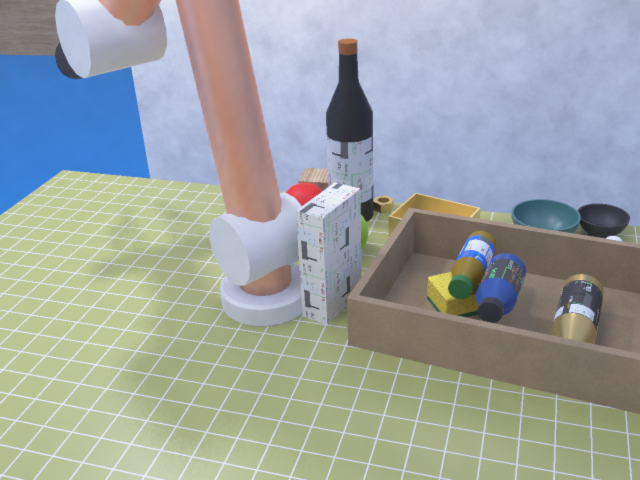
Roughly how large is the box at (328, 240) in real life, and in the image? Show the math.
True span: about 18.3 cm
Edges: (328, 187), (330, 321)
Span in pixels = sqrt((330 - 328)^2 + (321 - 187)^2) = 134 px
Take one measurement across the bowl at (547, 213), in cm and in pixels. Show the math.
True span: about 10.5 cm
Edges: (512, 208), (579, 219)
Span in pixels = sqrt((579 - 512)^2 + (219 - 208)^2) = 68 px
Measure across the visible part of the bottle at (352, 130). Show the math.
True span: about 7.3 cm
Edges: (326, 130), (372, 130)
Span in pixels = 372 - 326 = 46 px
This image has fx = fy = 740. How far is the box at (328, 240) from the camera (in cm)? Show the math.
Depth = focal length * true span / span in pixels = 740 * 18.3 / 134 = 101.1 cm
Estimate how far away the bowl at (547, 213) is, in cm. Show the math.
Depth = focal length * true span / span in pixels = 740 * 10.5 / 68 = 114.3 cm
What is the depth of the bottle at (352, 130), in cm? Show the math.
Depth = focal length * true span / span in pixels = 740 * 7.3 / 46 = 117.4 cm
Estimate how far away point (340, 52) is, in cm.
113.1
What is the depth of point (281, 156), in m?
1.73
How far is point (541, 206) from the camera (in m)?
1.21
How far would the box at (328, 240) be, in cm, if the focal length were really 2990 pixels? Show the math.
Depth = focal length * true span / span in pixels = 2990 * 18.3 / 134 = 408.3 cm
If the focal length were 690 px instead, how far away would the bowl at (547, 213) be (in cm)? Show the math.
Depth = focal length * true span / span in pixels = 690 * 10.5 / 68 = 106.5 cm
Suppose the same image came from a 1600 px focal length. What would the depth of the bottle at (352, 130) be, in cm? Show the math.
Depth = focal length * true span / span in pixels = 1600 * 7.3 / 46 = 253.9 cm
